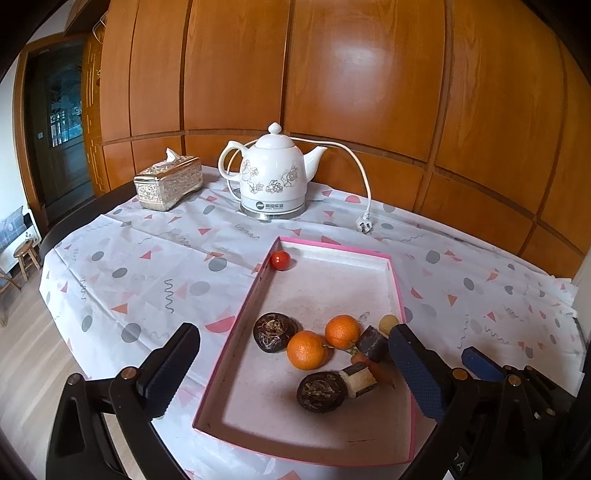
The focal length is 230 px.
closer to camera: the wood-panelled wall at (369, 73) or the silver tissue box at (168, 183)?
Comparing the wood-panelled wall at (369, 73) with the silver tissue box at (168, 183), the nearer to the camera is the wood-panelled wall.
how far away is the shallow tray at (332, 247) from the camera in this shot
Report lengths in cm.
Looking through the camera, the shallow tray at (332, 247) is about 35.8 cm away.
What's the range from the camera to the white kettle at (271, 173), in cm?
The distance from the camera to the white kettle at (271, 173) is 41.8 cm.
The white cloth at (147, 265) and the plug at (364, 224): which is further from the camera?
Between the white cloth at (147, 265) and the plug at (364, 224), the greater distance from the camera belongs to the plug.
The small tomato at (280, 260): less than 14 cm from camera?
no
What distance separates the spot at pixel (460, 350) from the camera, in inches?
The depth of the spot at pixel (460, 350) is 9.3 in.
